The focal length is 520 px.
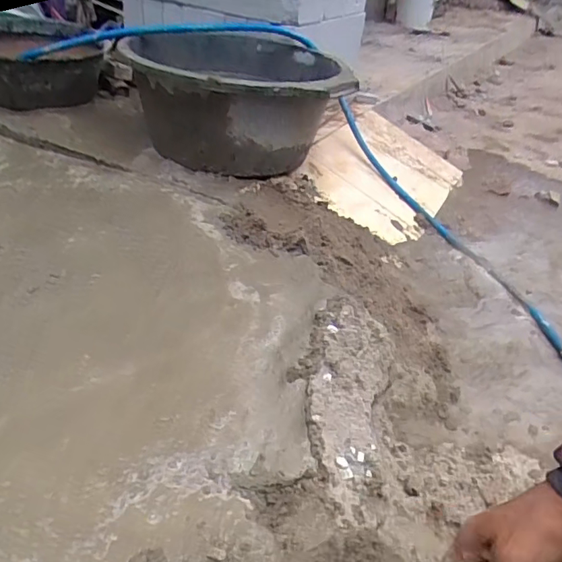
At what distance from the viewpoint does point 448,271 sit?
1297 millimetres

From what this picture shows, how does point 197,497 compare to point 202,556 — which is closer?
point 202,556

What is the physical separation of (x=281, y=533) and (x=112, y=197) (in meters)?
0.834

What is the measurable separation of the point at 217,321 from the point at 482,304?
2.232 ft

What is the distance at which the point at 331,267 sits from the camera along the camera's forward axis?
973 millimetres

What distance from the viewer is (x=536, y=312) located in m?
1.206

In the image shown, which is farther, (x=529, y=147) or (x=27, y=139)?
(x=529, y=147)

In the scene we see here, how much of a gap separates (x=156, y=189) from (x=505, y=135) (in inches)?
83.18

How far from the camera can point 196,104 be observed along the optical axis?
1.068m

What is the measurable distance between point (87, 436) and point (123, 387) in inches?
3.32

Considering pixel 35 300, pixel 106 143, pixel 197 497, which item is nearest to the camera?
pixel 197 497

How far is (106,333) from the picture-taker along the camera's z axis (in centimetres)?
77.5

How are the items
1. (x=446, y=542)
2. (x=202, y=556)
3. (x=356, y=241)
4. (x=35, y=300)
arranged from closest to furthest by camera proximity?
(x=202, y=556) → (x=446, y=542) → (x=35, y=300) → (x=356, y=241)

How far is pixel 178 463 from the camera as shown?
23.53 inches

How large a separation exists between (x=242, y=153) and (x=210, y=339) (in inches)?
22.13

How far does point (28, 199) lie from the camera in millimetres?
1124

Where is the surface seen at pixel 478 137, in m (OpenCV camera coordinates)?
(0.976, -0.707, 2.551)

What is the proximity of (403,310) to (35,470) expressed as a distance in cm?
70.7

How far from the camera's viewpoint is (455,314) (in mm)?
1136

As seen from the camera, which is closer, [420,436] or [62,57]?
[420,436]

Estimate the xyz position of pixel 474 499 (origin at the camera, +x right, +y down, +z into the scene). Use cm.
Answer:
(25.9, 29.4, 69.4)

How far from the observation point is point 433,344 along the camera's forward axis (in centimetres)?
99.2

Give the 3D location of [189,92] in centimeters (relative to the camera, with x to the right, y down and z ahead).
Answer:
(-18.6, -38.3, 105.1)
